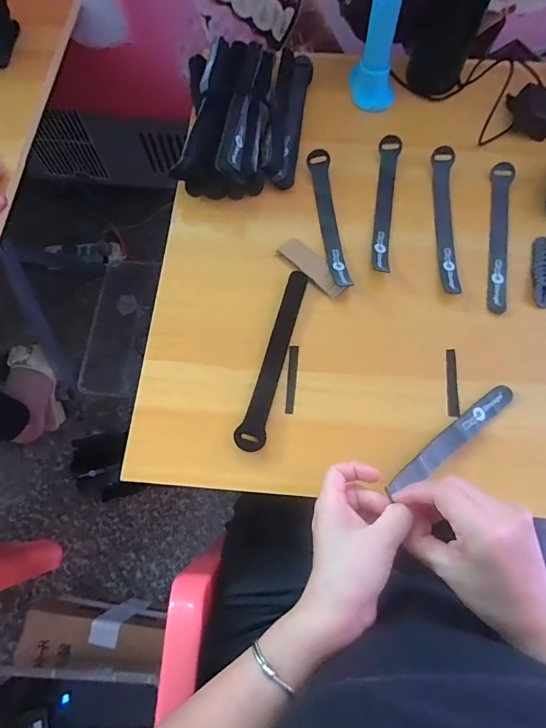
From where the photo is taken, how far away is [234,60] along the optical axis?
0.533 meters

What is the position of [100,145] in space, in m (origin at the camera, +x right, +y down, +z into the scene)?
(-0.428, -0.541, 1.019)

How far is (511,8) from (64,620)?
117.8 centimetres

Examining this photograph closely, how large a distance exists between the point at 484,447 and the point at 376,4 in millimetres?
541

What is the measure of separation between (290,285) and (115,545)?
69.0 cm

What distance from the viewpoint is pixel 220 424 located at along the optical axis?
40.3 cm

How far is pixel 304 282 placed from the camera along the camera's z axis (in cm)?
45.6

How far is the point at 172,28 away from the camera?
67.9 cm

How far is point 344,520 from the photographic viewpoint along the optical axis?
30.5 cm

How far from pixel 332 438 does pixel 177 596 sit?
206mm

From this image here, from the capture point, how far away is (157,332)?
1.459 feet

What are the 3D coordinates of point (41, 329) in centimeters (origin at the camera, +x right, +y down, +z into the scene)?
(-45.7, -6.8, 81.4)

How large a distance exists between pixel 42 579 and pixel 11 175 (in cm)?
75.7

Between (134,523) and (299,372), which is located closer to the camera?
(299,372)

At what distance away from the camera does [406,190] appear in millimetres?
519

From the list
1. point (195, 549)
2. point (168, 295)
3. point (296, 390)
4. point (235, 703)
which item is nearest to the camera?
point (235, 703)

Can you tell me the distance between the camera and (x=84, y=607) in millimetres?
720

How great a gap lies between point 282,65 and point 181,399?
0.498 m

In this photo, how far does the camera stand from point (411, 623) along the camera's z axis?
0.268 metres

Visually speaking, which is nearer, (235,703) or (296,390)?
(235,703)

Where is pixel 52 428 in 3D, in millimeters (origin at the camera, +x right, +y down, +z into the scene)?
(-476, 139, 889)

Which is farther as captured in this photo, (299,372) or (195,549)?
(195,549)

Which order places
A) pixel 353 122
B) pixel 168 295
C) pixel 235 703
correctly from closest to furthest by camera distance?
1. pixel 235 703
2. pixel 168 295
3. pixel 353 122
